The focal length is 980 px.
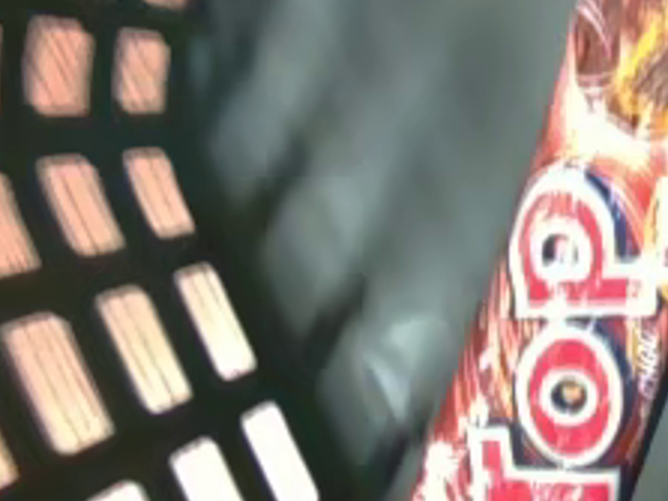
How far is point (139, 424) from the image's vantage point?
205 mm

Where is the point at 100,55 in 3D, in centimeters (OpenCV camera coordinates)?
(-4.8, -4.2, 22.4)

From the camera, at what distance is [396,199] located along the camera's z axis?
0.23m

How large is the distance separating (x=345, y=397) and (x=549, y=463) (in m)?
0.05

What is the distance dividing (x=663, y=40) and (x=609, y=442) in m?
0.09

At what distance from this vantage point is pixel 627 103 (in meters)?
0.19

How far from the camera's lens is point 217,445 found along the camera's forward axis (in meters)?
0.22

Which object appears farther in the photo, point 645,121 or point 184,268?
point 184,268

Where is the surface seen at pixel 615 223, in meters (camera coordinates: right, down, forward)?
(0.057, -0.005, 0.193)

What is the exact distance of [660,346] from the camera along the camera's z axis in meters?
0.20

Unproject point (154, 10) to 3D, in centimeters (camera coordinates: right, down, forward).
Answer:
(-3.8, -5.3, 22.9)

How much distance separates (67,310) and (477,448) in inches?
3.49

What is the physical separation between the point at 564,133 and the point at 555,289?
3.3 cm

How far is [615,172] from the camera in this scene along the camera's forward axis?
0.625ft

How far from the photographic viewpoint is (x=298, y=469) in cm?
23.0

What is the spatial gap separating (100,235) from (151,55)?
44mm

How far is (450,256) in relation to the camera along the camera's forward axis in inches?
9.02

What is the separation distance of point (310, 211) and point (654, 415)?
9.5 centimetres

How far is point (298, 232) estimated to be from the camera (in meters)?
0.24

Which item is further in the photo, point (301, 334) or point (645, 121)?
point (301, 334)

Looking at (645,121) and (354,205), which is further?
(354,205)
